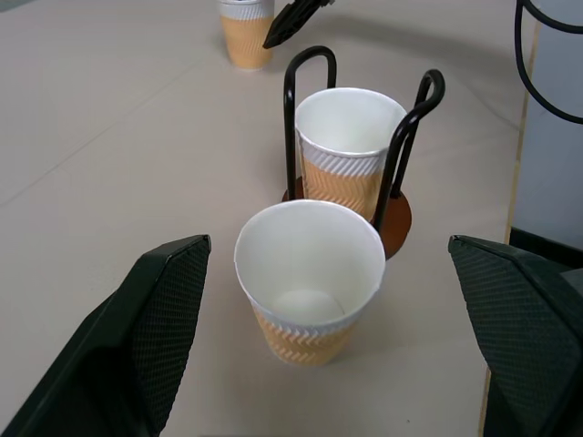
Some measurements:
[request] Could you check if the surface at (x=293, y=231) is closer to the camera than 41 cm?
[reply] yep
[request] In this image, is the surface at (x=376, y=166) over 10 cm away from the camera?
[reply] yep
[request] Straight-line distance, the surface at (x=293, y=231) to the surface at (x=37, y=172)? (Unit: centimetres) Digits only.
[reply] 28.2
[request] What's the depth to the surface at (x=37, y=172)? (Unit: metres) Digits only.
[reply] 0.340
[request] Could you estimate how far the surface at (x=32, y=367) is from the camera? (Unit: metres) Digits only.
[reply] 0.228
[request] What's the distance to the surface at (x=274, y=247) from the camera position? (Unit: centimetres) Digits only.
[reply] 20.8
